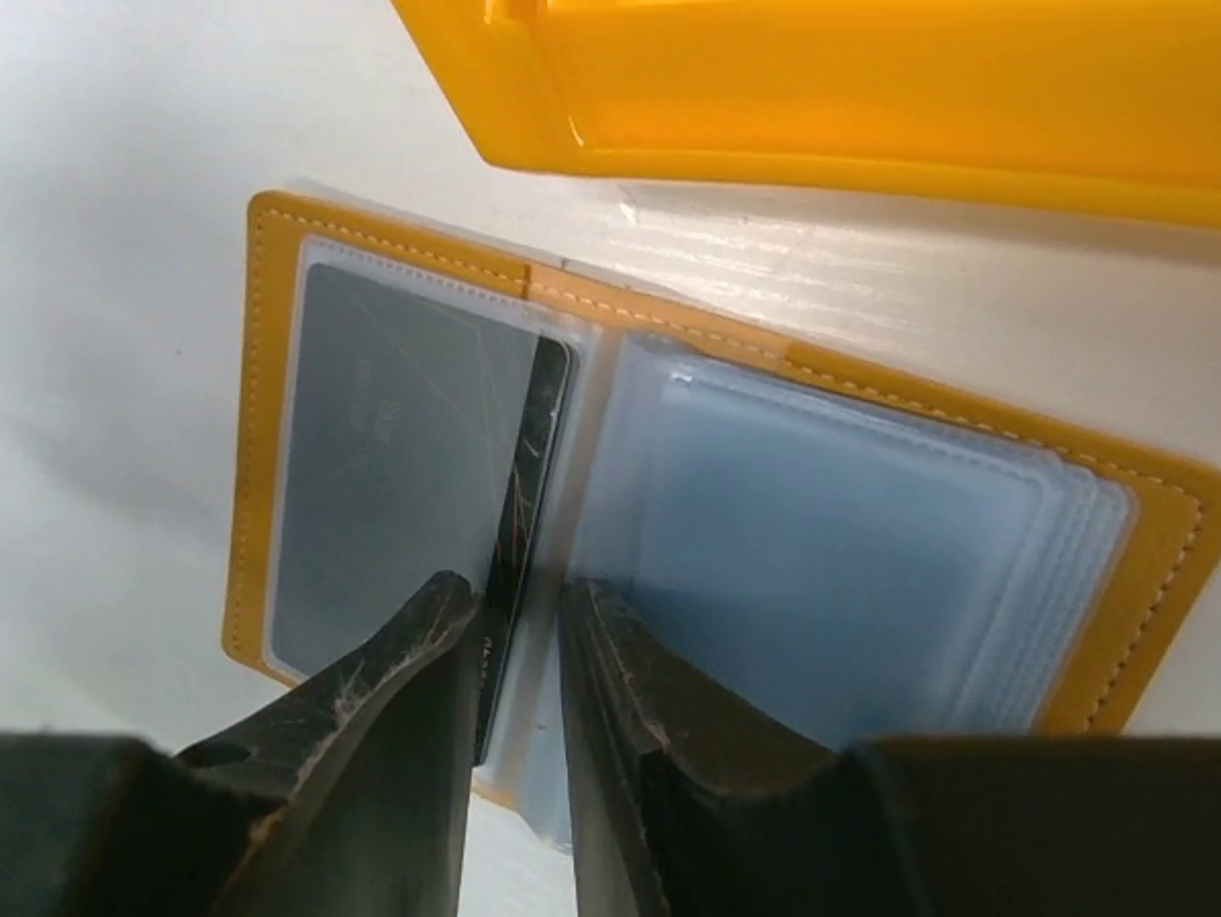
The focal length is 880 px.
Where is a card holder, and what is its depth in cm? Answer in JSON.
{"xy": [921, 560], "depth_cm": 12.2}
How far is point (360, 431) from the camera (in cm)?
16.6
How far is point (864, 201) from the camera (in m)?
0.119
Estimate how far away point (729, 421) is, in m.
0.130
